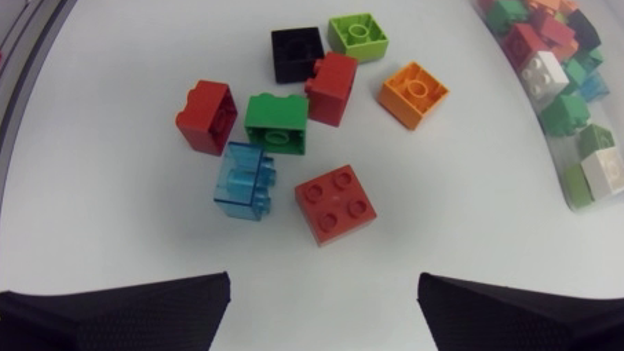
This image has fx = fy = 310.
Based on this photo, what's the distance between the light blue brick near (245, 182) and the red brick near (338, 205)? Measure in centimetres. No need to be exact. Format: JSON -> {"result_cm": 5}
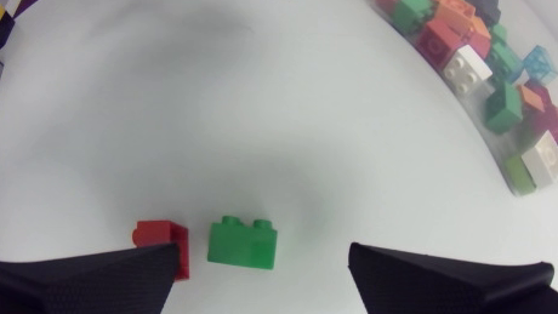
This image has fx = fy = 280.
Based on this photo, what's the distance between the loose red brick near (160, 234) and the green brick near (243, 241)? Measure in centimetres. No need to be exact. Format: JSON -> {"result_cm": 4}
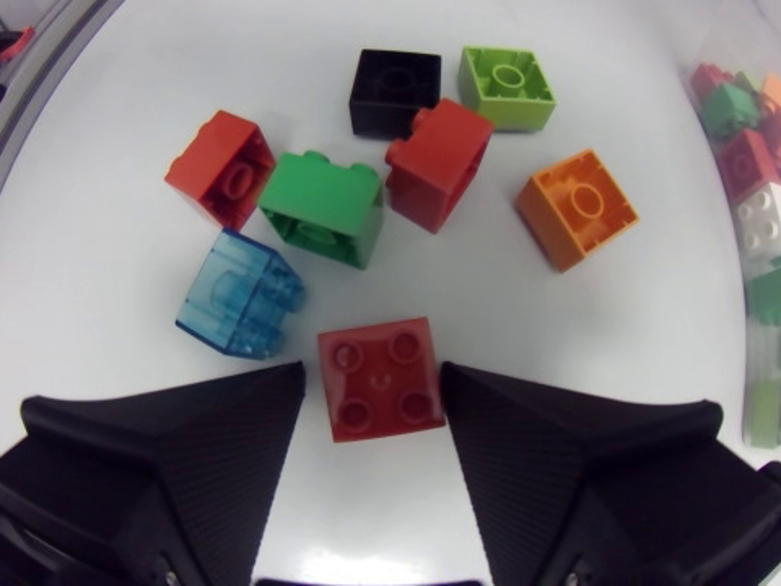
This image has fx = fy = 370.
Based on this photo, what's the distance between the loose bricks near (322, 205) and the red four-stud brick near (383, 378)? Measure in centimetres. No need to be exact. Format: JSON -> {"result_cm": 5}
